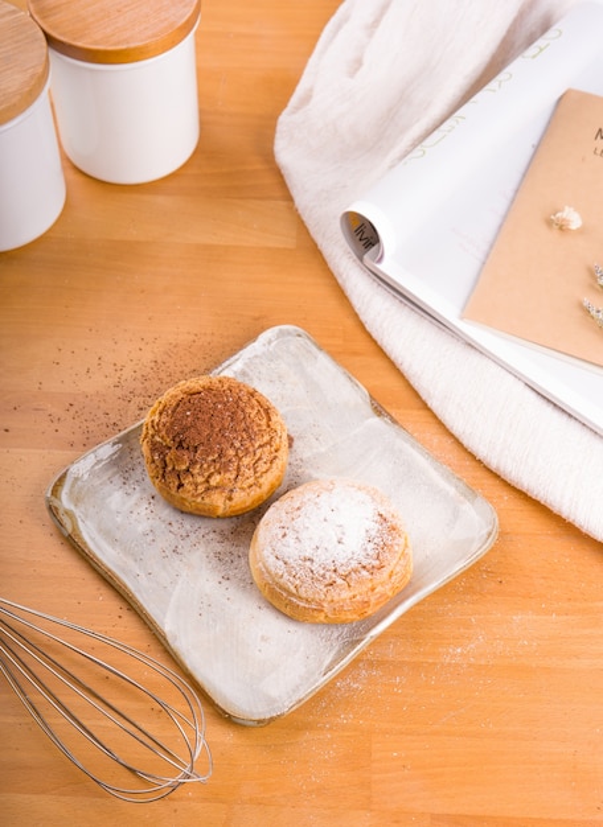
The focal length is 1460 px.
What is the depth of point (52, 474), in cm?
71.1
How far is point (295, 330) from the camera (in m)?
0.75
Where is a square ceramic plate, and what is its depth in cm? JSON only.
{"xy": [213, 552], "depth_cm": 68.5}
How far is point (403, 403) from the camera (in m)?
0.75
